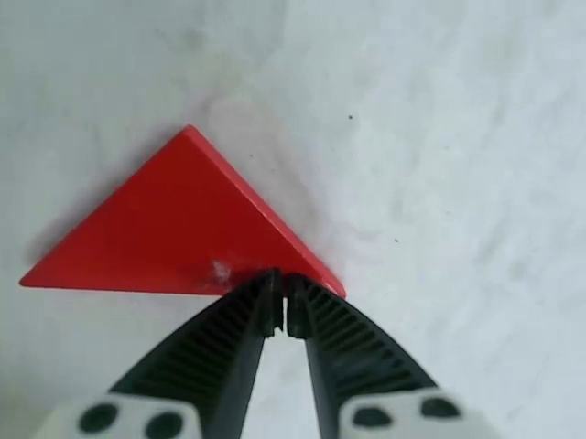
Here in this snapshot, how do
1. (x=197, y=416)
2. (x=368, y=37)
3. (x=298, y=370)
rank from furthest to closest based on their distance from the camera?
(x=298, y=370) → (x=368, y=37) → (x=197, y=416)

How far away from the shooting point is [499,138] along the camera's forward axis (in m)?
0.12

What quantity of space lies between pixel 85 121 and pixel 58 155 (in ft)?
0.04

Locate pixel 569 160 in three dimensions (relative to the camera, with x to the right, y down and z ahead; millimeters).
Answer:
(84, -16, 124)

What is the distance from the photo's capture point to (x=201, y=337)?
0.10 m

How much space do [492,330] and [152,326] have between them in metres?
0.11

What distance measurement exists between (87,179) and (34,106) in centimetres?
2.3

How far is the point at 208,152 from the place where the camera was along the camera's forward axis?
0.379 feet

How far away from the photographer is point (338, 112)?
11.7 cm

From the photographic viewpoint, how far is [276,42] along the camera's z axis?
111mm

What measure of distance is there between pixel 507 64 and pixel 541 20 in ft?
0.05

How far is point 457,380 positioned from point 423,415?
0.08 m

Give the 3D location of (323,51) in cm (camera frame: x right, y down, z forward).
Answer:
(1.0, -4.4, 11.2)

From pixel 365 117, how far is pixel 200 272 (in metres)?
0.07

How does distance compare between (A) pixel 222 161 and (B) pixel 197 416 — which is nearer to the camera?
(B) pixel 197 416

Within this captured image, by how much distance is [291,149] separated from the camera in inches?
4.72

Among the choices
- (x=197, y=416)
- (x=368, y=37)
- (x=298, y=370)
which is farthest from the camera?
(x=298, y=370)

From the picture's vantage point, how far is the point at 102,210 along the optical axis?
0.12 meters

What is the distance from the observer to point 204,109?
116 millimetres

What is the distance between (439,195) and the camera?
126 mm

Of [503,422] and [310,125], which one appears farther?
[503,422]

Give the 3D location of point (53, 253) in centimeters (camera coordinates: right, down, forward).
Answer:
(-6.9, 1.2, 12.3)

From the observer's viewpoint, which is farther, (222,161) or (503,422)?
(503,422)
